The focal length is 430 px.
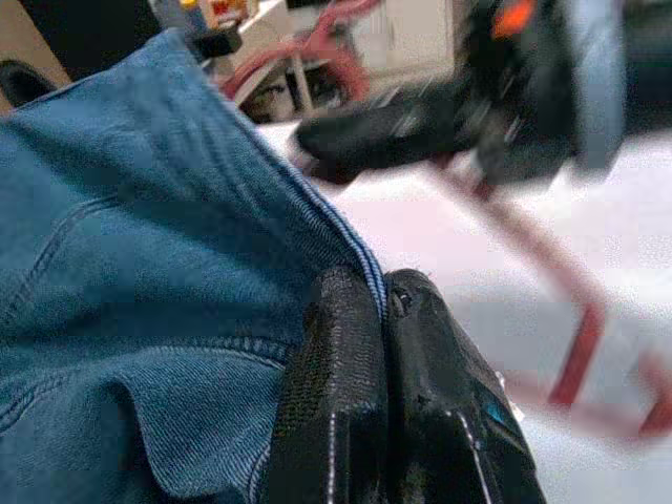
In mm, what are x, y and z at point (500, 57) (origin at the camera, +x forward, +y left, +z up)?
(139, -53, 64)

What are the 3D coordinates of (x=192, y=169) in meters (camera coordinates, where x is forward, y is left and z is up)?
(0.121, 0.042, 0.024)

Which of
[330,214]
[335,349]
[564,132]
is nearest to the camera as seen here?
[335,349]

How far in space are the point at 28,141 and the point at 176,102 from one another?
8.8cm

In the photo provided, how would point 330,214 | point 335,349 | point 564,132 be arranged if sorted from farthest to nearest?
point 564,132 > point 330,214 > point 335,349

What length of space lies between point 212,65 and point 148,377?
3.057ft

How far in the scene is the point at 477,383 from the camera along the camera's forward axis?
0.062m

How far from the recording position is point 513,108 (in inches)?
5.34

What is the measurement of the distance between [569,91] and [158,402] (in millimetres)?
140

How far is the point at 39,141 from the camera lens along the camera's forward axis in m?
0.168

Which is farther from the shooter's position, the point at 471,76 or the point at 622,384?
the point at 622,384

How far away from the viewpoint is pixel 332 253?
93mm

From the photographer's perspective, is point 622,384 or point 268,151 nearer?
point 268,151

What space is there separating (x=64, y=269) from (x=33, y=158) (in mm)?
53

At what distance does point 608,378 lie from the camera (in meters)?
0.220

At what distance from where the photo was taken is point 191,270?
0.127 meters

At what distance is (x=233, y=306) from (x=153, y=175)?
0.050 metres

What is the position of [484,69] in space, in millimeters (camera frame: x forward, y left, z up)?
(144, -49, 62)

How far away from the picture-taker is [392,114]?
0.161 m

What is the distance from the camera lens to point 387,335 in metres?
0.073

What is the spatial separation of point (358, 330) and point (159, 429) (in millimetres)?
58

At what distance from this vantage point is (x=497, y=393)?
0.063 metres

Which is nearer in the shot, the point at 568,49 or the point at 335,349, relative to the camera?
the point at 335,349
